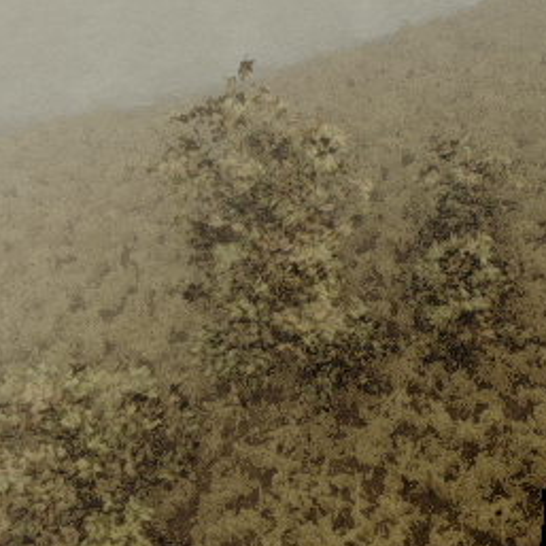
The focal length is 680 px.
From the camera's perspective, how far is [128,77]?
24847mm

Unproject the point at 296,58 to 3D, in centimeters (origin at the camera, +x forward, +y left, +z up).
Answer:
(2375, -81, 768)

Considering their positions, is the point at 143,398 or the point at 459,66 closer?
the point at 143,398

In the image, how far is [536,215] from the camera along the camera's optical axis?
15346 mm

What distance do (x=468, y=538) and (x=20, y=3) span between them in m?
30.1

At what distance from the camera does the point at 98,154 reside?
20601 millimetres

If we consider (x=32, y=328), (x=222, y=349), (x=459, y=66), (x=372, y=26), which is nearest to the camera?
(x=222, y=349)

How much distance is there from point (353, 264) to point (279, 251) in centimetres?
417

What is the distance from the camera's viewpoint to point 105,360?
14.9 metres

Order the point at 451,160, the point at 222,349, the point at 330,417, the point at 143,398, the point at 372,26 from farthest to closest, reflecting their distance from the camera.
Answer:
the point at 372,26 → the point at 451,160 → the point at 330,417 → the point at 222,349 → the point at 143,398

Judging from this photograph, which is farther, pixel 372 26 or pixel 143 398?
pixel 372 26

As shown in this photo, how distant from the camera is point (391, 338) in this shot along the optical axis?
46.1 ft

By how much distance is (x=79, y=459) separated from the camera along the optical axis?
10235mm

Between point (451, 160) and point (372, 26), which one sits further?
point (372, 26)

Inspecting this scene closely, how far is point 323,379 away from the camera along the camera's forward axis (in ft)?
39.4

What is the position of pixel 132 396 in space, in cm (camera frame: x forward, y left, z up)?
(1112, 195, -170)

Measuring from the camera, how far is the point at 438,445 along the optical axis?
38.8 ft

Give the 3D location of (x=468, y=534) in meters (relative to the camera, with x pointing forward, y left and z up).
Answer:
(10.95, -3.06, -3.94)

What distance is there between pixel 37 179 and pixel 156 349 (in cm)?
822

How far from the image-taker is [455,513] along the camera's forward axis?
11.4 m

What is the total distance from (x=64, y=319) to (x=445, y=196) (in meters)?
8.47

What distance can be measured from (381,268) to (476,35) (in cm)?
1167

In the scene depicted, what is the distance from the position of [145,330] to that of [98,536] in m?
5.66
